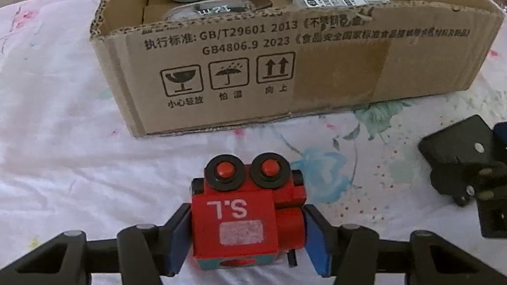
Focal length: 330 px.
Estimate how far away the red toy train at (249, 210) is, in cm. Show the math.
Real span ≈ 4.6 cm
Endpoints: (191, 213), (300, 208)
Apparent span = sqrt((300 - 191)^2 + (213 - 208)^2) = 109 px
Depth = focal length * real span / apparent span = 330 * 4.6 / 109 = 13.9 cm
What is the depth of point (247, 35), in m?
0.15
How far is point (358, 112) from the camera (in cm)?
20.9
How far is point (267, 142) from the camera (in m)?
0.20
